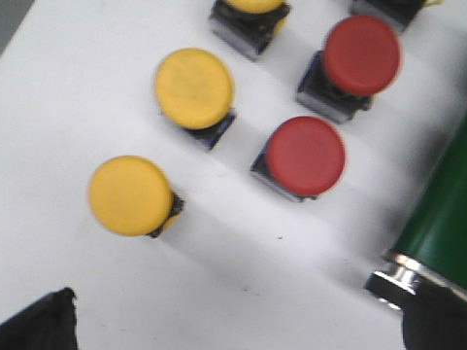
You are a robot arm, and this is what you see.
[request] Suppose someone at the camera is told the yellow button located at (194, 87) is leftward of the red button located at (306, 155). Were they told the truth?
[reply] Yes.
[request] Which way, left or right in the camera view, would the yellow button located at (194, 87) need to slide to close the horizontal gap with the red button located at (306, 155)?
[reply] Right.
